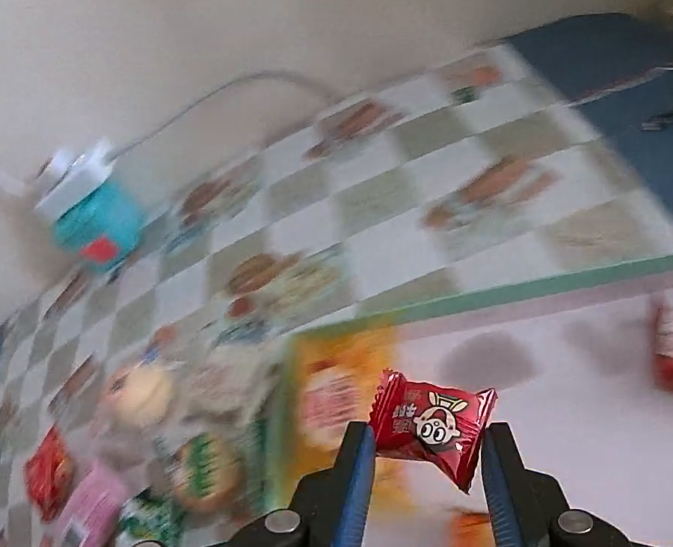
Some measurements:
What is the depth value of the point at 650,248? 0.242 m
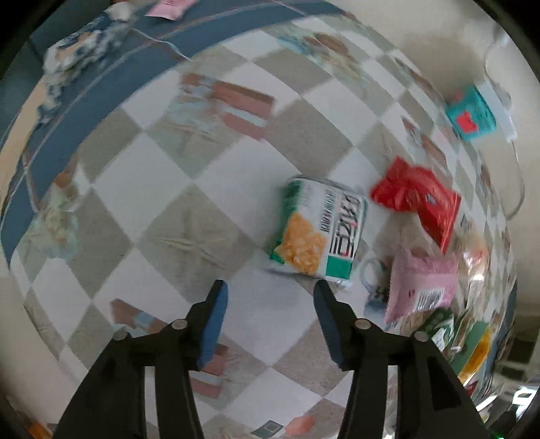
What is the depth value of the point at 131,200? 0.122 m
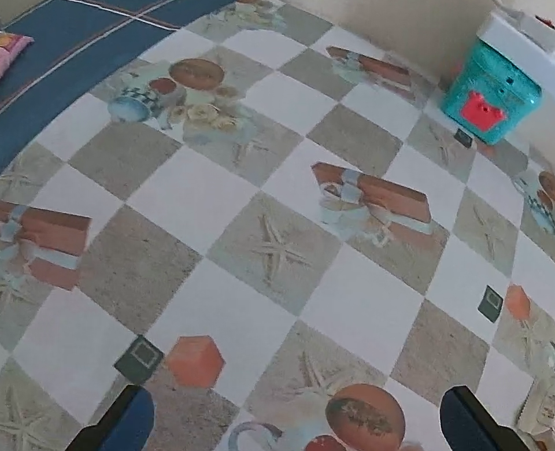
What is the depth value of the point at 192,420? 0.164 m
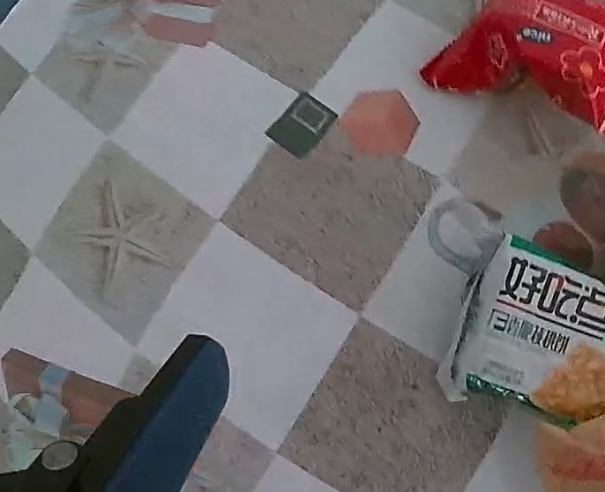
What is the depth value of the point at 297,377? 0.199 m
